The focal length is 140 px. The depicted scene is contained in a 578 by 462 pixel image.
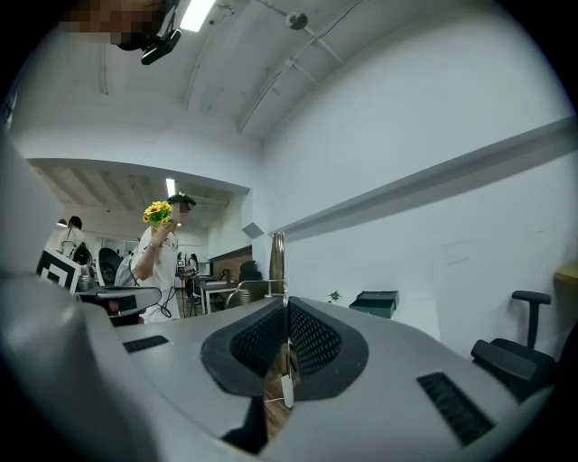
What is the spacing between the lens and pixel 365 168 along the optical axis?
0.820 m

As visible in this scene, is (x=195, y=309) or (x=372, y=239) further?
(x=195, y=309)

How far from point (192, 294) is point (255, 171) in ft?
12.514

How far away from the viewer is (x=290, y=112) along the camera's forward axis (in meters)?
1.652

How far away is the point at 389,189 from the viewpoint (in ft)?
2.539

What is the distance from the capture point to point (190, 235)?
15.540ft

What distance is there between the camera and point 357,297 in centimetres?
80.5

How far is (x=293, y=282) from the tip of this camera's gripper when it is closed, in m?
1.532

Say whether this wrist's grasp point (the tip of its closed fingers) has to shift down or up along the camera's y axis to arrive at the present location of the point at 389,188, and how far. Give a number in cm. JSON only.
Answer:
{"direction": "up", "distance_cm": 32.5}

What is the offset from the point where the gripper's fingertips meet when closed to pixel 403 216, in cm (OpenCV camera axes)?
(78.3, -14.1, 63.2)

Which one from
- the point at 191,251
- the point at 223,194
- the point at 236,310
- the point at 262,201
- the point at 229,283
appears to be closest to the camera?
the point at 236,310

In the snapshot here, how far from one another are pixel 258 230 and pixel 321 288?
3.557ft

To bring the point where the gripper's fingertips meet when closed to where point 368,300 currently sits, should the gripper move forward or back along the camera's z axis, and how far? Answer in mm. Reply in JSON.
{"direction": "forward", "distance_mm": 621}

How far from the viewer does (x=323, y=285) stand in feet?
3.934

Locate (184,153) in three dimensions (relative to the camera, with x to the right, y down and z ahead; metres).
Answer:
(-1.343, -0.995, 1.400)

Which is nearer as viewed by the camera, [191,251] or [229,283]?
[229,283]

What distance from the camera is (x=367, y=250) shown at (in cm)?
92.4

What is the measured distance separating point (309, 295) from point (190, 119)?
116.26 inches

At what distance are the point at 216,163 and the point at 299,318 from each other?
83.26 inches

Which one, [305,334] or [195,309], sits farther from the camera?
[195,309]

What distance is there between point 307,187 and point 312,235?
19.38 inches

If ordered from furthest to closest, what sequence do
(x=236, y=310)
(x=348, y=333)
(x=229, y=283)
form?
1. (x=229, y=283)
2. (x=236, y=310)
3. (x=348, y=333)

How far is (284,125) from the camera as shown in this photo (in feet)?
5.650

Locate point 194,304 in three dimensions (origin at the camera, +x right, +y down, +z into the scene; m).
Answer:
(-2.535, 2.078, 3.031)

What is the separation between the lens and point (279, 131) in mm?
1830

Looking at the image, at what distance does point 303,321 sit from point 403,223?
1.007 metres

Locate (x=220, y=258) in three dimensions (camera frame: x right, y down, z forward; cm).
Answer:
(-225.2, 100.3, 431.6)
